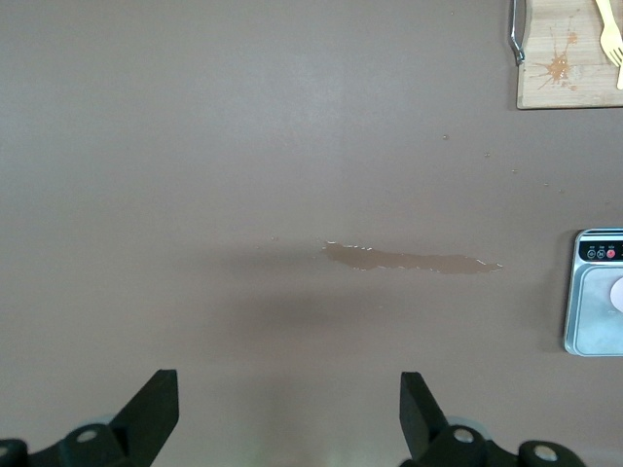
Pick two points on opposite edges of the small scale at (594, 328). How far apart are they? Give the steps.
Actual span ≈ 19.7 cm
Edge pixels: (593, 230), (593, 356)
Span in pixels = 356 - 230 = 126 px
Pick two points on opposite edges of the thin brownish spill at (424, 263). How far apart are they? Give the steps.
Actual span ≈ 26.7 cm
Edge pixels: (324, 253), (494, 271)
Span in pixels = sqrt((494 - 324)^2 + (271 - 253)^2) = 171 px
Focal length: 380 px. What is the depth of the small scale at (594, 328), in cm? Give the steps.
Depth = focal length * actual span / span in pixels = 380 * 19.7 / 126 = 59.4 cm
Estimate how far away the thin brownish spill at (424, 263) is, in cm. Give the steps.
Depth = focal length * actual span / span in pixels = 380 * 26.7 / 171 = 59.3 cm
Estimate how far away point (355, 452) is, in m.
0.65
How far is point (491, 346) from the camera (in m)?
0.61
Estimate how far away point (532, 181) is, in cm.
56.2
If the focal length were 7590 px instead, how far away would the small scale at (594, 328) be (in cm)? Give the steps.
Depth = focal length * actual span / span in pixels = 7590 * 19.7 / 126 = 1186.7 cm
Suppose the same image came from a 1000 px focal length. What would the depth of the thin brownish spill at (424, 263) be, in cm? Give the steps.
Depth = focal length * actual span / span in pixels = 1000 * 26.7 / 171 = 156.1 cm
